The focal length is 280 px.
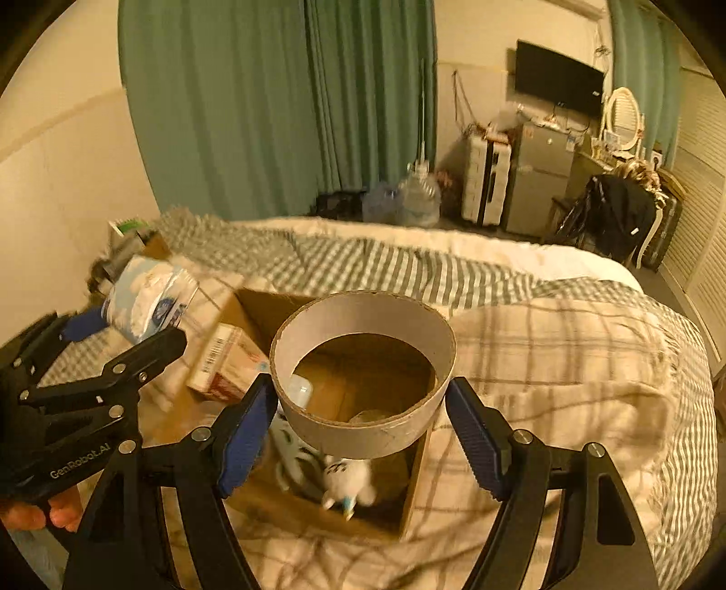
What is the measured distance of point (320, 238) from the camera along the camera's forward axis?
0.505 metres

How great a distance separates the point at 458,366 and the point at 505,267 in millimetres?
239

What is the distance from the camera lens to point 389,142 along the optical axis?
74.51 inches

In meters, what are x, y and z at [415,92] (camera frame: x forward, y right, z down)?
(1.589, 0.383, -1.550)

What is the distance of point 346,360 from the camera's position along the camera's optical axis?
324 millimetres

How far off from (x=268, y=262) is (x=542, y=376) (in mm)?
428

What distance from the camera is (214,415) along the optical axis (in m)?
0.216

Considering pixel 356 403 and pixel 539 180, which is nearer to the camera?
pixel 356 403

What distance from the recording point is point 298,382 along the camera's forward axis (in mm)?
295

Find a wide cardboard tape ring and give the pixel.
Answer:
[363, 372]

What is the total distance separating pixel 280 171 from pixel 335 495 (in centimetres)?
174.9

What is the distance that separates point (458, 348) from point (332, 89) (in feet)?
7.198

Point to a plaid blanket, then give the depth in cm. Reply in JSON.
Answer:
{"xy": [567, 385], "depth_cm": 21.8}

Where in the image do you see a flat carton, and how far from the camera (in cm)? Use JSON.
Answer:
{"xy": [227, 363], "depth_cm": 23.2}

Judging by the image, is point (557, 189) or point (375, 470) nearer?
point (375, 470)

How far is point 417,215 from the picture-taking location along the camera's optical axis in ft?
5.172

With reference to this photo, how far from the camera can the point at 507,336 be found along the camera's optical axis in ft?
0.926

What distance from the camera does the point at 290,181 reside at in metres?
1.694

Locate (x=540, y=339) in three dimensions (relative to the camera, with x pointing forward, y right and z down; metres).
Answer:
(0.264, 0.197, 0.039)

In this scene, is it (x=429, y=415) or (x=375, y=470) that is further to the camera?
(x=375, y=470)
